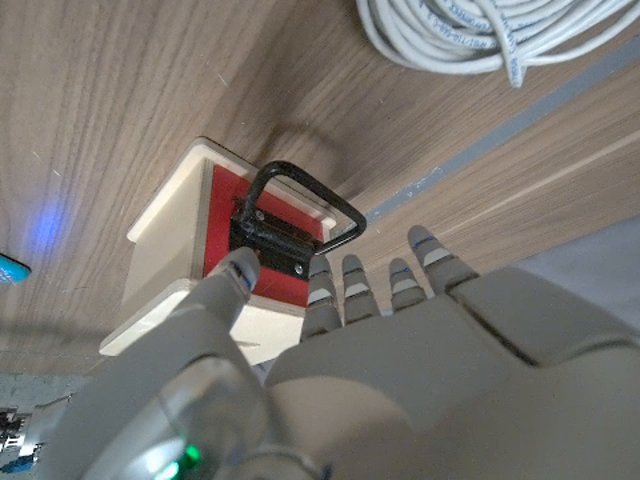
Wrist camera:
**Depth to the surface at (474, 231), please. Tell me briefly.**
0.354 m or so.

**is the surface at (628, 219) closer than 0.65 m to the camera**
Yes.

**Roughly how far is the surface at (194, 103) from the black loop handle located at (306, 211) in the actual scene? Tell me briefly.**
Around 0.123 m.

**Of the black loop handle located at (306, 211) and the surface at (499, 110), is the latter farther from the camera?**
No.

